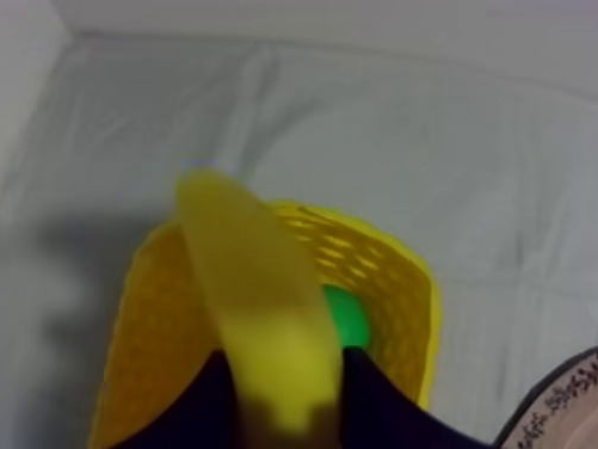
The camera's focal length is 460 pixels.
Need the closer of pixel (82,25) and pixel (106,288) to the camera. Pixel (106,288)
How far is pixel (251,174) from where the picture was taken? 428 millimetres
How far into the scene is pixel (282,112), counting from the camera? 449 millimetres
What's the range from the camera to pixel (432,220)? 410 millimetres
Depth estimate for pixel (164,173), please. 429 millimetres
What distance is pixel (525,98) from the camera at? 456 millimetres
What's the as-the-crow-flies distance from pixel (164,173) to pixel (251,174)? 85 millimetres
